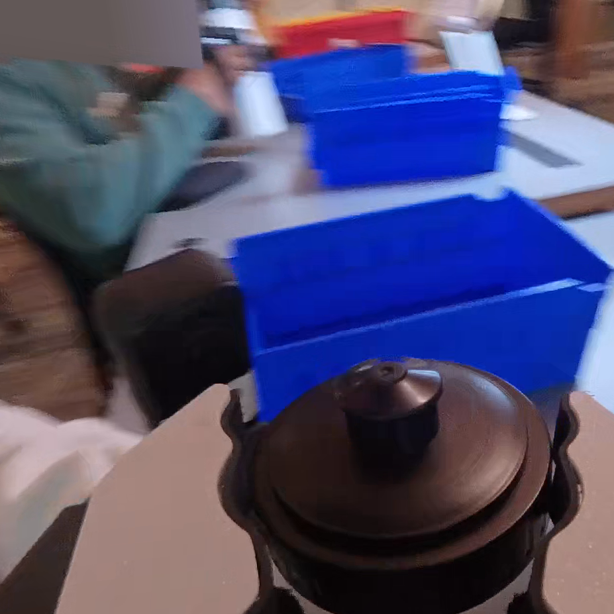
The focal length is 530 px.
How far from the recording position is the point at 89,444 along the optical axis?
0.331 m

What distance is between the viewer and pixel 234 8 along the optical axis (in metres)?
0.980

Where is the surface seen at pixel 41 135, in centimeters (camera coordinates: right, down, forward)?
(-33.8, -20.7, 85.4)

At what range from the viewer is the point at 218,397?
120mm

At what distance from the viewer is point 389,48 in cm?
133.8

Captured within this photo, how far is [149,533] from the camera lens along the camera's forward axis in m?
0.082

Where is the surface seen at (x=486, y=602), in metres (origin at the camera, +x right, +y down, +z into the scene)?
(0.038, 0.064, 0.100)

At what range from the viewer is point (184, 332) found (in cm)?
18.2

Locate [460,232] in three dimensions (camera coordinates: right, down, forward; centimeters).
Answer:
(16.1, -7.0, 55.5)

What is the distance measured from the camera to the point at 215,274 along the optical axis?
185 mm

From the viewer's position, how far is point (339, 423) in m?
0.116

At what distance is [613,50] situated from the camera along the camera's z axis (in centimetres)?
512.9
